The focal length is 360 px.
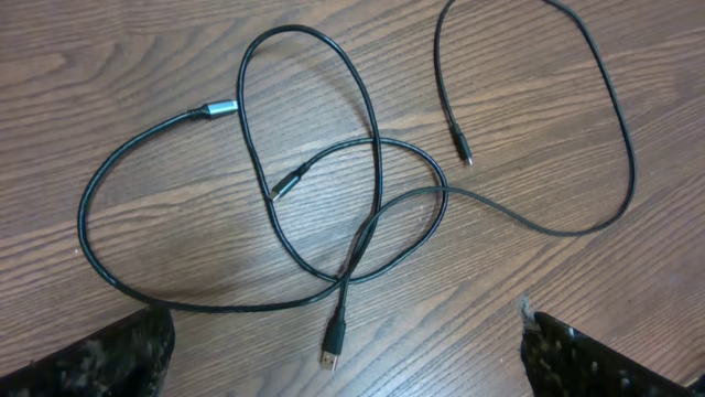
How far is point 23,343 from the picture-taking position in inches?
9.75

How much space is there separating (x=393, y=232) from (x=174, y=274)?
182 millimetres

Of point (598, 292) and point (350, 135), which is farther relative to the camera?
point (598, 292)

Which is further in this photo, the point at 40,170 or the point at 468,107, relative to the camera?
the point at 468,107

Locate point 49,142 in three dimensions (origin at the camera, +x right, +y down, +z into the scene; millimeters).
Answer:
(-225, -42, 262)

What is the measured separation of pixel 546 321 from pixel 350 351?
0.243m

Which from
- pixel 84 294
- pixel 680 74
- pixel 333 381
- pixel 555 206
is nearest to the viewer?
pixel 84 294

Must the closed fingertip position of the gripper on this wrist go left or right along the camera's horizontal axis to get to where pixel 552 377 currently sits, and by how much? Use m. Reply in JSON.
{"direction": "right", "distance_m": 0.047}

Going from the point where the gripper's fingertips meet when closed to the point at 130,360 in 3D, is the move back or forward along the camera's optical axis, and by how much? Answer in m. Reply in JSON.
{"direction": "back", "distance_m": 0.019}

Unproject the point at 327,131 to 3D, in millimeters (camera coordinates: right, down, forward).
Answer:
(-23, -59, 313)

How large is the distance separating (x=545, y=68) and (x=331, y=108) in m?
0.240

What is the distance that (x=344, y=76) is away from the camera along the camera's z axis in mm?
322

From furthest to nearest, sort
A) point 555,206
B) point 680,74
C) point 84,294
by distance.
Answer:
point 680,74, point 555,206, point 84,294

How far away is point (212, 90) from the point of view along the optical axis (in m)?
0.293

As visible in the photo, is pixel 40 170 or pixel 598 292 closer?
pixel 40 170

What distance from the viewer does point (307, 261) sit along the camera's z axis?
0.300 m

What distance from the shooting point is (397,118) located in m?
0.331

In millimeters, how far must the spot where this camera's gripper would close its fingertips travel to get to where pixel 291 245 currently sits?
206

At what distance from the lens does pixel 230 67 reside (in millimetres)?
299

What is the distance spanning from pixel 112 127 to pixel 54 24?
0.289 ft

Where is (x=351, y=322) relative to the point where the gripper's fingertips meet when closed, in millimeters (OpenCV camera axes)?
(0, 71, 209)

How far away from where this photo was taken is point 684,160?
0.415 m

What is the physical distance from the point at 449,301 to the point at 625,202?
234mm

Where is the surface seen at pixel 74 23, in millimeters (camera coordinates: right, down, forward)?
(-215, -135, 273)

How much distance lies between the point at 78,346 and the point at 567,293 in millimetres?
402

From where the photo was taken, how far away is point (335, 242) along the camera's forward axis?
30.7 cm

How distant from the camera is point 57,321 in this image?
254mm
